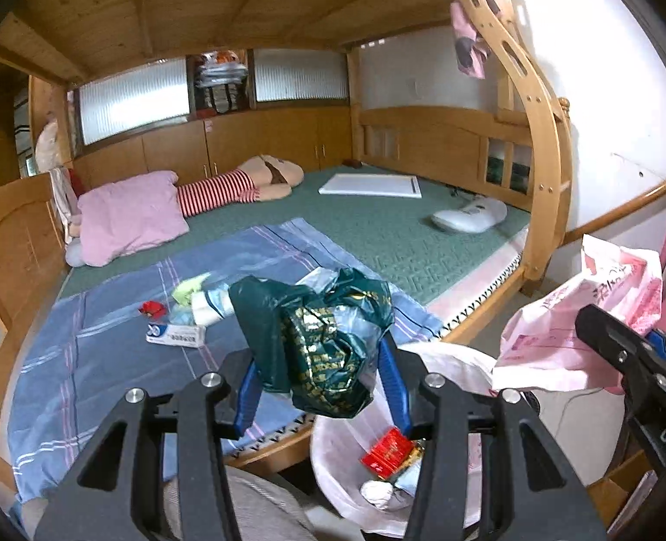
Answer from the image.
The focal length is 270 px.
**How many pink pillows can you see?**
One

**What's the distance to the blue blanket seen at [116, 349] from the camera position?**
0.415 metres.

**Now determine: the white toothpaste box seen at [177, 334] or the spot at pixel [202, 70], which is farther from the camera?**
The spot at pixel [202, 70].

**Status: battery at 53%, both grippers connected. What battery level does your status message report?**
My battery is at 53%.

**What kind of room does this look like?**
It looks like a bedroom with a wooden bunk bed.

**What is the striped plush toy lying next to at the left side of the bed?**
A pink pillow

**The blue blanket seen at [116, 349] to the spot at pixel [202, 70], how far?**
1.732 metres.

